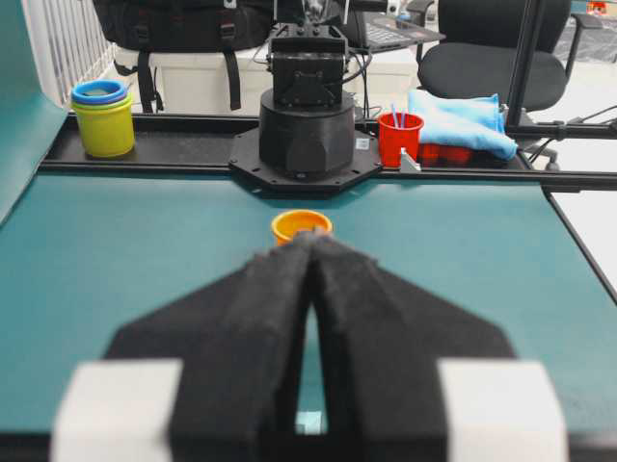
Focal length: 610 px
Question: How far are the spot at (x=36, y=115) and the red cup seen at (x=399, y=137) from each other, in inches? Digits only.
Answer: 19.9

Question: In this image, is the spot at (x=66, y=217) over 16 inches away from the camera?
Answer: Yes.

Question: Compared with the spot at (x=534, y=89), is the red cup seen at (x=399, y=137) closer to the camera?
Answer: Yes.

